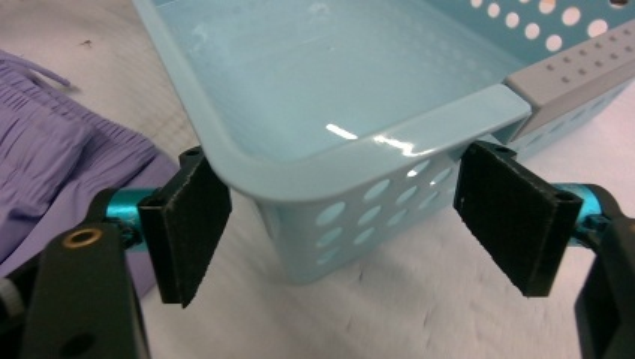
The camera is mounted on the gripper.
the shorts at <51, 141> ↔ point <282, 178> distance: 122 mm
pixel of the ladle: Not in view
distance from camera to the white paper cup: Not in the image
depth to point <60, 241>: 64 mm
